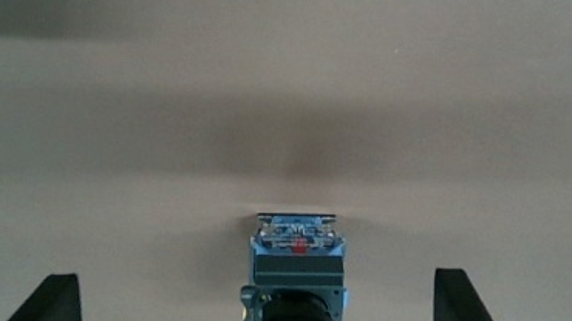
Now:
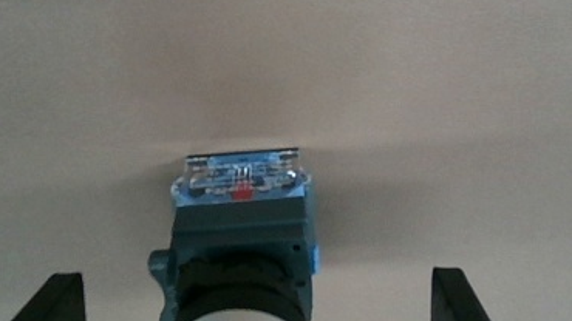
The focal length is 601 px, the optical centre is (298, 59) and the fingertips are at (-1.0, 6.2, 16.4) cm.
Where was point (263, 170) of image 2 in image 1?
[312, 231]
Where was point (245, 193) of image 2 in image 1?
[301, 249]
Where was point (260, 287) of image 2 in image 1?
[313, 318]
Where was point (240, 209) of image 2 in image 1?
[298, 261]
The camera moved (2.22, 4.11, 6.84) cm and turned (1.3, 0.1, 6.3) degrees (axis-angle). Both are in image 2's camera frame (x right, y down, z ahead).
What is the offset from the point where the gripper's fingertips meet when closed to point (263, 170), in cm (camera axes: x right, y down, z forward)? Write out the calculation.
Same point in image 1: (312, 231)
Lens distortion: small
Corrected for the turn = (312, 231) rotated by (-1.3, -0.1, -6.3) degrees = (331, 243)
Parallax in y = 243 - 170 = 73 px
Pixels from centre = 243 - 59 = 184 px
Depth = (focal length × move down - pixels from centre × move ahead) / parallax = (601 × 4.11 - 184 × 6.84) / 73 = (2470.11 - 1258.56) / 73 = 1211.55 / 73 = 16.6 cm
Right of the camera = (x - centre x) × depth / focal length = (263 - 298) × 16.6 / 601 = -1.0 cm
Down from the camera = (y - centre y) × depth / focal length = (170 - 59) × 16.6 / 601 = 3.1 cm
Offset = (right, down, depth) - fingertips = (-1.0, 3.1, 16.6) - (-1.0, 6.2, 16.4) = (0.0, -3.1, 0.2) cm
Is that point where the fingertips would close? no
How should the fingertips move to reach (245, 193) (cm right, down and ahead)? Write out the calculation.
Same point in image 1: (301, 249)
Lens distortion: small
Corrected for the turn = (301, 249) rotated by (-1.3, -0.1, -6.3) degrees = (322, 263)
Parallax in x = 322 - 245 = 77 px
Pixels from centre = 322 - 298 = 24 px
Depth = (focal length × move right - pixels from centre × move ahead) / parallax = (601 × 2.22 - 24 × 6.84) / 77 = (1334.22 - 164.16) / 77 = 1170.06 / 77 = 15.2 cm
Right of the camera = (x - centre x) × depth / focal length = (245 - 298) × 15.2 / 601 = -1.3 cm
Down from the camera = (y - centre y) × depth / focal length = (193 - 59) × 15.2 / 601 = 3.4 cm
Offset = (right, down, depth) - fingertips = (-1.3, 3.4, 15.2) - (-1.0, 6.2, 16.4) = (-0.3, -2.8, -1.2) cm
Is that point where the fingertips would close? no
